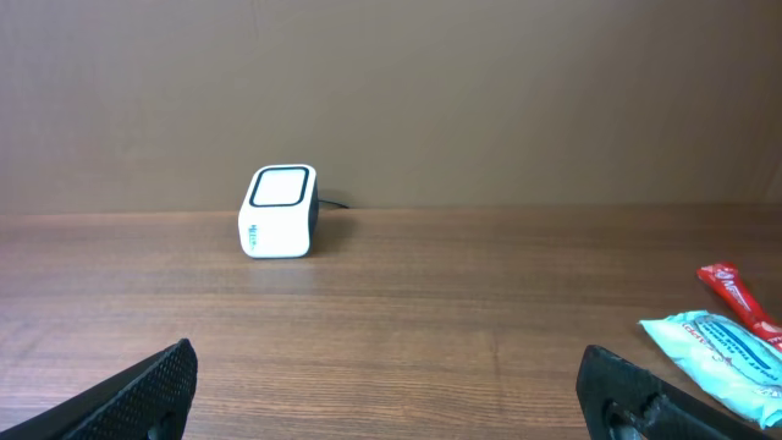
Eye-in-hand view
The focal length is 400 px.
end effector approach offset of the white barcode scanner ... 0.378 metres.
lateral correction for the white barcode scanner ... Left.
